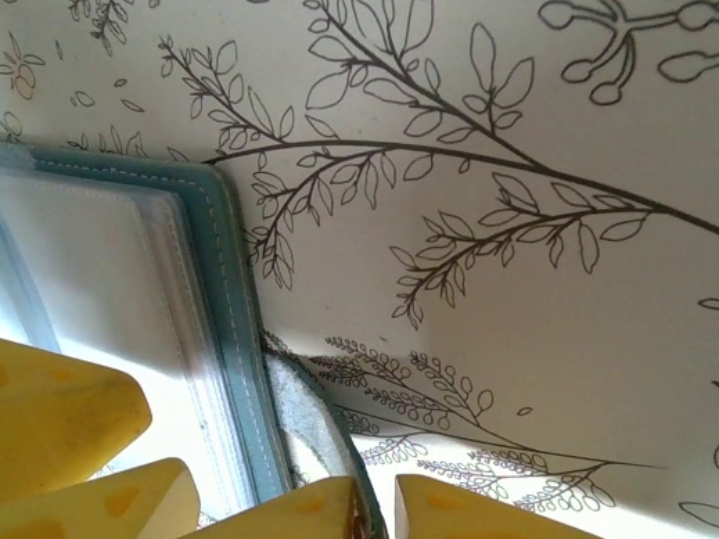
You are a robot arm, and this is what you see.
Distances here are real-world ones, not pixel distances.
Query: Find the distance between the spot at pixel x=251, y=223 and the spot at pixel x=480, y=474. Tell me briefly.
Result: Best guess: 2.5 inches.
Query: Measure how far the spot at pixel x=205, y=104 and the spot at pixel x=194, y=516 are from each other. Tell me briefly.
Result: Best guess: 2.9 inches.
Query: Can you tell how far the spot at pixel x=234, y=191 is from the camera? Tell me briefly.
Result: Depth: 4.0 inches.
Query: So how far away from us is the spot at pixel x=480, y=474 in this picture? Tell me briefly.
Result: Approximately 4.0 inches.
Query: How far is the spot at pixel x=234, y=191 to the spot at pixel x=169, y=229? Tell me briefly.
Result: roughly 0.7 inches
Query: How far is the spot at pixel x=169, y=229 from where the picture was taken? Tell me briefly.
Result: Roughly 4.2 inches from the viewpoint.
